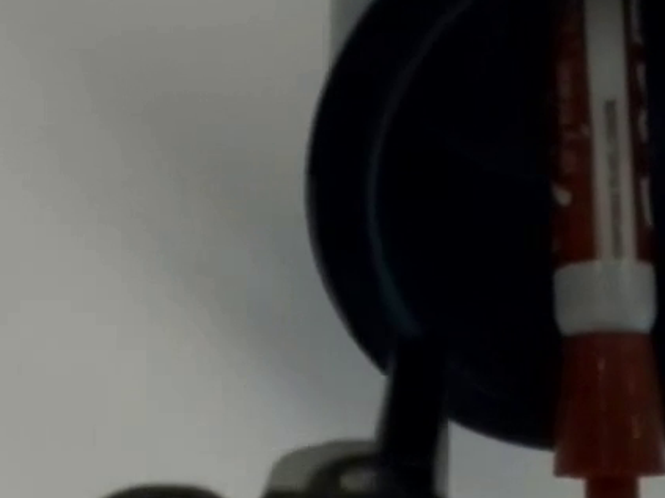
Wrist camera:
Q1. What's the distance to the spot at pixel 294,319 from the camera position in inches?
A1. About 11.5 inches.

Q2. What distance is the spot at pixel 587,41 from the camera at in inches?
A2. About 7.5 inches.

Q3. What's the depth of the spot at pixel 302,362 in this frame in inches?
A3. About 11.8 inches.

Q4. distance camera the spot at pixel 13,63
Measure in inches.
A4. About 10.1 inches.

Q5. What is the depth separation between the spot at pixel 308,206 and the spot at pixel 21,79, the farther of the two in inches?
A5. About 3.5 inches.

Q6. Tell me the distance between the camera and the spot at pixel 271,333. Measure in inches.
A6. About 11.6 inches.

